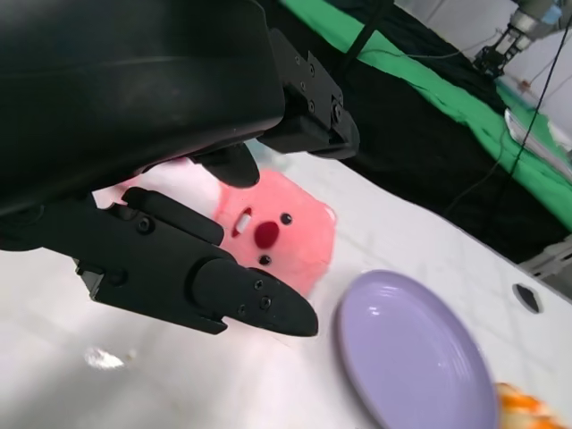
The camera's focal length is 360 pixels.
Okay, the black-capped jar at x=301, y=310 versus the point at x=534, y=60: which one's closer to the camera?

Not visible

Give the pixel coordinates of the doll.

x=278, y=228

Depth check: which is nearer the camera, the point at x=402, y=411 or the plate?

point at x=402, y=411

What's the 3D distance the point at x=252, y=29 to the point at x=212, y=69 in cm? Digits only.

1.9

